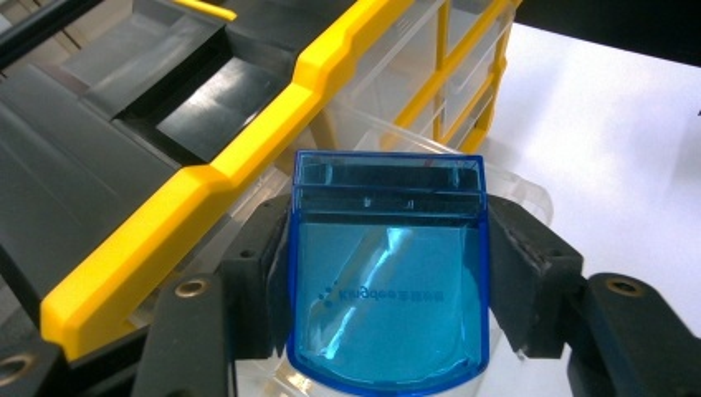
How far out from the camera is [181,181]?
0.420 ft

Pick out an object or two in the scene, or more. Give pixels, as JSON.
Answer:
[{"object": "clear drawer", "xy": [372, 134]}, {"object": "blue box", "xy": [389, 331]}]

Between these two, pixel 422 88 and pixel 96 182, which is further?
pixel 422 88

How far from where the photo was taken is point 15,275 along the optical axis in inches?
4.78

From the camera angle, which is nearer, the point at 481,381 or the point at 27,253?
the point at 27,253

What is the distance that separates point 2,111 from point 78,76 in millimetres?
35

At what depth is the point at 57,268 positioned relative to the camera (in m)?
0.12

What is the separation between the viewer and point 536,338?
2.78 inches

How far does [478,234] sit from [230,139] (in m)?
0.11

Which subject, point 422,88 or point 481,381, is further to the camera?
point 481,381

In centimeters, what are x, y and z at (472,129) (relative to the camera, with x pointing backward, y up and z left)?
(-46.6, 9.0, -15.8)

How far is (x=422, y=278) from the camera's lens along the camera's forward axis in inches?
3.31

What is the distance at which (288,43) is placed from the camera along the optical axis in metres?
0.16

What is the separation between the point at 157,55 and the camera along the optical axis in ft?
0.55

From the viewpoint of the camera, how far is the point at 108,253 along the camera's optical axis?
11.7cm

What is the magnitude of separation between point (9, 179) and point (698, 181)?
613 mm

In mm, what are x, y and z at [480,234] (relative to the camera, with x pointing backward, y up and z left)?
(-86, -8, -31)

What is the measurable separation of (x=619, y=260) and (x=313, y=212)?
1.431 feet
